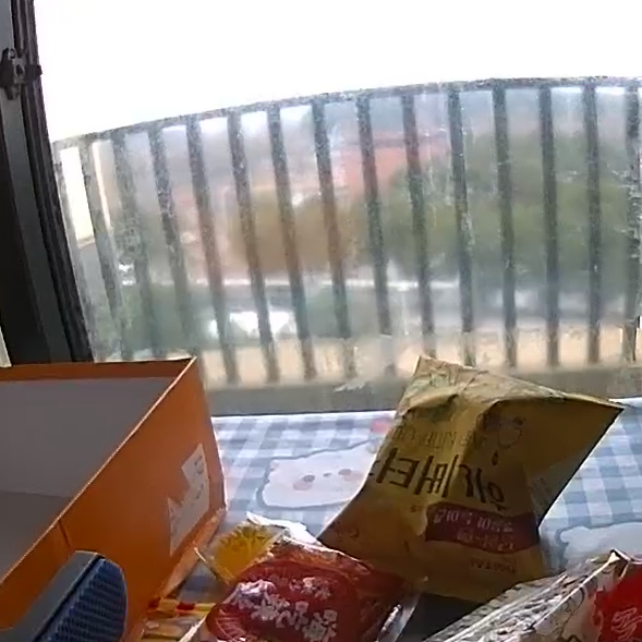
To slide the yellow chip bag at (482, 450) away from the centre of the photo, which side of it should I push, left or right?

left

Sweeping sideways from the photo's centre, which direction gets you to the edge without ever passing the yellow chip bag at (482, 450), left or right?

left

